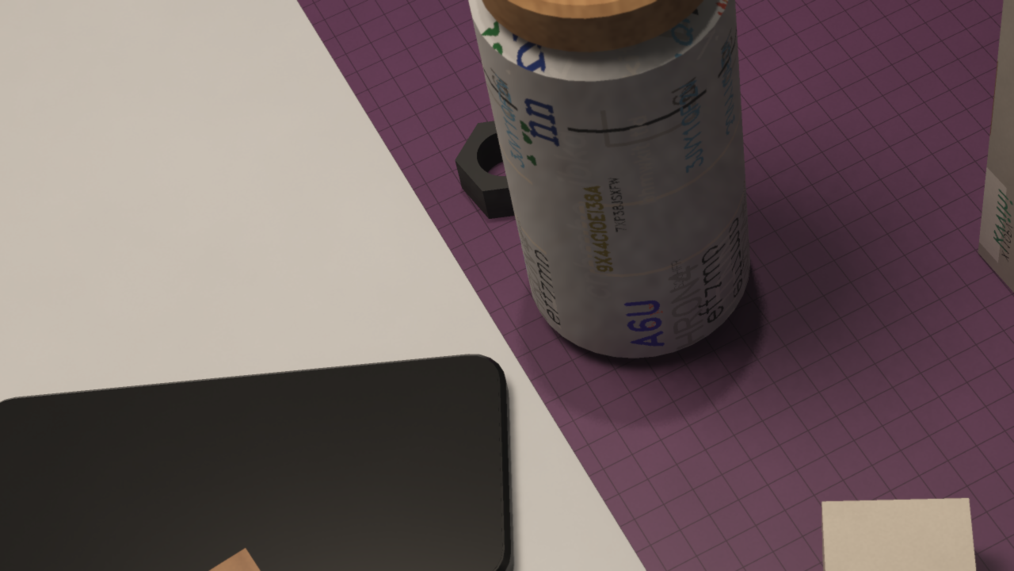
1. For the point at 705,70 and the point at 294,302, which is farther from the camera?
the point at 294,302
2. For the point at 660,1 and the point at 1002,147, which is farther from the camera?
the point at 1002,147
3. The point at 664,224 is how far from the camera?
49.1 cm
4. Depth to the point at 163,543, please.
52.2 cm
5. Distance from camera to the point at 603,247: does it exceed 100 cm?
nope
6. What is the distance between the point at 664,224 and the point at 294,302, measured point to point?
13.1 cm
7. Length of the straight line joining the point at 163,543 and the point at 603,247?
14.1 cm
